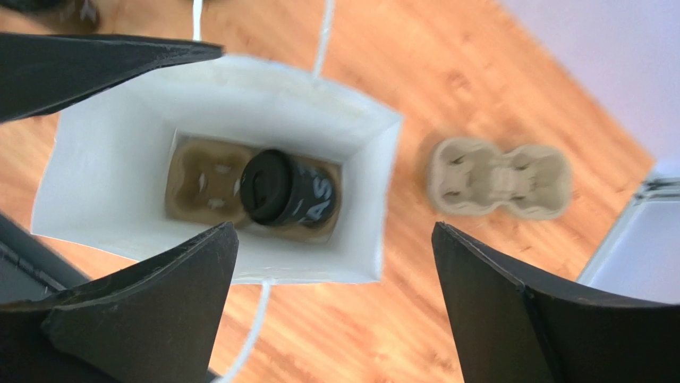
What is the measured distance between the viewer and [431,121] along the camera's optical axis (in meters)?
0.53

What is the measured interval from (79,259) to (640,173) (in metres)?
0.88

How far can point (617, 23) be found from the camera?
1.511 ft

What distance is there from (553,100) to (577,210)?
18.8 centimetres

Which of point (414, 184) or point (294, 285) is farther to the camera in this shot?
point (414, 184)

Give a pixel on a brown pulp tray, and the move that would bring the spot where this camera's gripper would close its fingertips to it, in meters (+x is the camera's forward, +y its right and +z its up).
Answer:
[195, 188], offset (0.287, -0.178, 0.020)

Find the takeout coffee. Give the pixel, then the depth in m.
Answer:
(283, 188), 0.346 m

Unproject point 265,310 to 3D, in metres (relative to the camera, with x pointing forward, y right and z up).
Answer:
(0.475, -0.098, -0.167)

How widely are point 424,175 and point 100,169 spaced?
0.41 meters

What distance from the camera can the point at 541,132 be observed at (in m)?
0.56

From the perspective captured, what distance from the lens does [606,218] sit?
0.58 meters

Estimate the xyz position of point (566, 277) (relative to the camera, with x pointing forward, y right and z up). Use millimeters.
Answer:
(558, 379, -143)

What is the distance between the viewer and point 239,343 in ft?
1.53

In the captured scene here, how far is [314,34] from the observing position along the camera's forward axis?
19.76 inches

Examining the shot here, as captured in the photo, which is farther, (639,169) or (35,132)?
(639,169)

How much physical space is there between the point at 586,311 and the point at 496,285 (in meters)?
0.03

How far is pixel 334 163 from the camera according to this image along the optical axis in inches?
17.79

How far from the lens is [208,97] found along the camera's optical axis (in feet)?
0.99

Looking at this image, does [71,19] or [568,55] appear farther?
[568,55]
